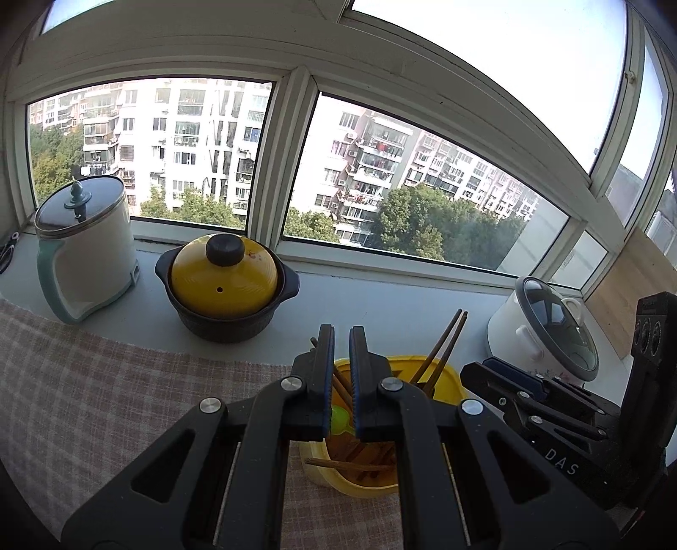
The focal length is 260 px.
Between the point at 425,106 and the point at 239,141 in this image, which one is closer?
the point at 425,106

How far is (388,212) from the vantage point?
51.2cm

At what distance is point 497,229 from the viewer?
593mm

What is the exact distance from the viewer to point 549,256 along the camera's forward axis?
0.68 meters

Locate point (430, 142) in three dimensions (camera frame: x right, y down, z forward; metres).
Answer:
(0.166, -0.228, 0.418)

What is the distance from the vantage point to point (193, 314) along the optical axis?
0.837 ft

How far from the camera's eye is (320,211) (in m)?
0.48

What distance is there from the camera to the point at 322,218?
49.4cm

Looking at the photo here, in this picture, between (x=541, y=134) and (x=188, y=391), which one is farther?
(x=541, y=134)

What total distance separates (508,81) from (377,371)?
0.58 m

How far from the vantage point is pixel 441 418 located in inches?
2.61

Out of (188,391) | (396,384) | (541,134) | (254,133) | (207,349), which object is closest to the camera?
(396,384)

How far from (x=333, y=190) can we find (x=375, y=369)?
0.41 metres

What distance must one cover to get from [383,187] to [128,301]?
486 mm

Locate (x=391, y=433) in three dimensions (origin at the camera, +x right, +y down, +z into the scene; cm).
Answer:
(1.5, 4.9, 6.5)

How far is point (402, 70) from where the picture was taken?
0.27 meters

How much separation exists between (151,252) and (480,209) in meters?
0.70

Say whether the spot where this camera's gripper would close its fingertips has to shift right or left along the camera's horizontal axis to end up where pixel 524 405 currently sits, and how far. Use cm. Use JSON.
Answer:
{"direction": "right", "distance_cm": 9.8}

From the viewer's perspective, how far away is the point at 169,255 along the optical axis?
0.995 feet

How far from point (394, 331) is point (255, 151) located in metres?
0.39

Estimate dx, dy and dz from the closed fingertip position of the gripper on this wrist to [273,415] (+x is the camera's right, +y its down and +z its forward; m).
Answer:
(-0.018, 0.006, -0.068)

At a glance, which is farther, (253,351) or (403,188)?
(403,188)

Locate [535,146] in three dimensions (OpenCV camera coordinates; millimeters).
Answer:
(382, -237, 363)

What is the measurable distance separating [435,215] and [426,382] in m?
0.40

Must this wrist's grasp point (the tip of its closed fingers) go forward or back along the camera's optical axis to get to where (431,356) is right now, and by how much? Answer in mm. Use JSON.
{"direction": "forward", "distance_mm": 90}

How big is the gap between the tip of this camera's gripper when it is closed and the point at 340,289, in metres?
0.35

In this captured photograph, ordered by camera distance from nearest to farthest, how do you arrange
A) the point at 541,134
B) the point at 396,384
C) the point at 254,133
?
the point at 396,384 → the point at 254,133 → the point at 541,134
